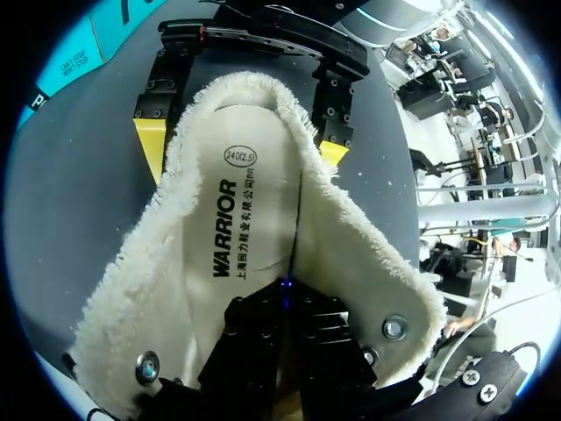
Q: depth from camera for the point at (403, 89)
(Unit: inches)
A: 53 inches.
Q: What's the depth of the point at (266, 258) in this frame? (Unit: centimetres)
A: 10 centimetres.
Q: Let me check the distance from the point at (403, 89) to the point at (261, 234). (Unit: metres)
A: 2.26 metres.
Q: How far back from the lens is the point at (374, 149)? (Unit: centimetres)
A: 17 centimetres.
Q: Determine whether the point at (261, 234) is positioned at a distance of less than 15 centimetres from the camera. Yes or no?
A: Yes.
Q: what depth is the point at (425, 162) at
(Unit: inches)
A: 27 inches.
